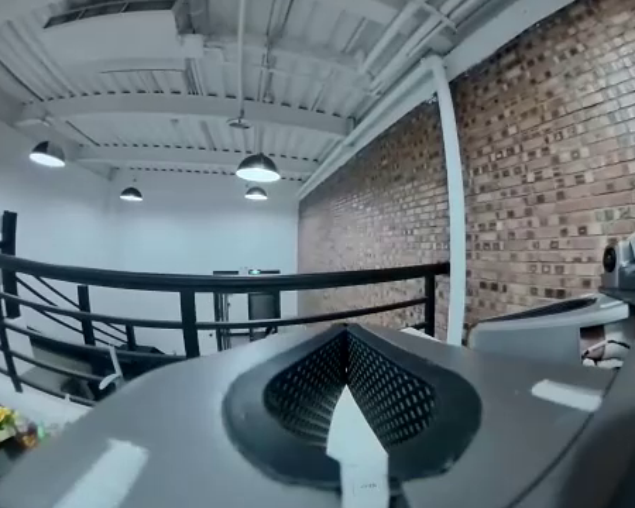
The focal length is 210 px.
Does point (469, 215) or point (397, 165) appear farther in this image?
point (397, 165)

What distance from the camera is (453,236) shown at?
114.9 centimetres

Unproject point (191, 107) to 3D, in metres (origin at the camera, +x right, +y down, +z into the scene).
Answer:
(-1.713, -1.820, 2.216)

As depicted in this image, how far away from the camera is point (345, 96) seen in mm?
2326

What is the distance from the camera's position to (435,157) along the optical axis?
1.428 meters

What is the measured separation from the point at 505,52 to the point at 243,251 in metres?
6.427

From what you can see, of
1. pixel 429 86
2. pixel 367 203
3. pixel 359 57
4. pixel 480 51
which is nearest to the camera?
pixel 480 51

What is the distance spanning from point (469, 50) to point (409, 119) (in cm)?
83.5

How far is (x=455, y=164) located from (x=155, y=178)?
690.8 cm

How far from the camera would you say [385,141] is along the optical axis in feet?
6.893

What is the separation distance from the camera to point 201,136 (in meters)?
3.463

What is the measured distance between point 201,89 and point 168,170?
4000 mm

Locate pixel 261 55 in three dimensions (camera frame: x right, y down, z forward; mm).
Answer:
(-635, -1957, 1595)

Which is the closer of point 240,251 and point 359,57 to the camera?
point 359,57

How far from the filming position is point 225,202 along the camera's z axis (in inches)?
228.03

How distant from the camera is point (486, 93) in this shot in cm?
88.9

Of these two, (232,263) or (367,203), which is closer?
(367,203)

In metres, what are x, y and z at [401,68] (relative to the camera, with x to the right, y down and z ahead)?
(0.791, -1.823, 1.518)

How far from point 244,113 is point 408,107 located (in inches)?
82.42

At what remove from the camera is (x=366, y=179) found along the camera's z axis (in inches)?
101.89

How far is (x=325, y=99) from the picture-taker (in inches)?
95.67

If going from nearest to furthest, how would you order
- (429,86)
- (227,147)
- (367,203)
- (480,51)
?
(480,51)
(429,86)
(367,203)
(227,147)

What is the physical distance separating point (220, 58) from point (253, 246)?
5.052m
